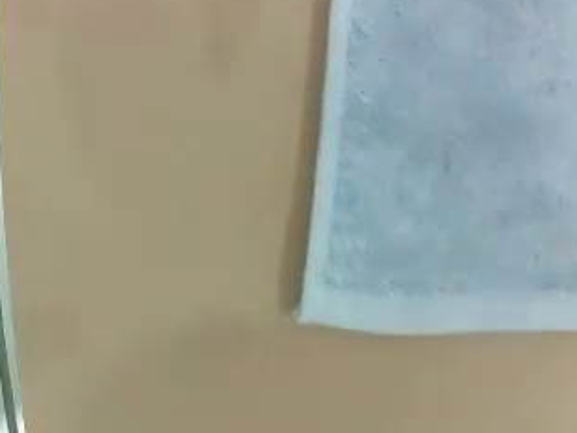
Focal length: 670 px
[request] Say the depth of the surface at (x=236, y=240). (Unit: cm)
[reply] 24.9 centimetres.
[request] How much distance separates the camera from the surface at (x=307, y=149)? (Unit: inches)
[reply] 9.5 inches.
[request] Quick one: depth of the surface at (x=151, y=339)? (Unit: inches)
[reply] 10.1 inches.
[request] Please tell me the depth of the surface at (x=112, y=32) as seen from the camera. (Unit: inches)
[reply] 8.6 inches.
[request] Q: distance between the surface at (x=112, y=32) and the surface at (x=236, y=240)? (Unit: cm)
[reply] 8.8 centimetres.
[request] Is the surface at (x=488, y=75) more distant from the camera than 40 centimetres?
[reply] No.
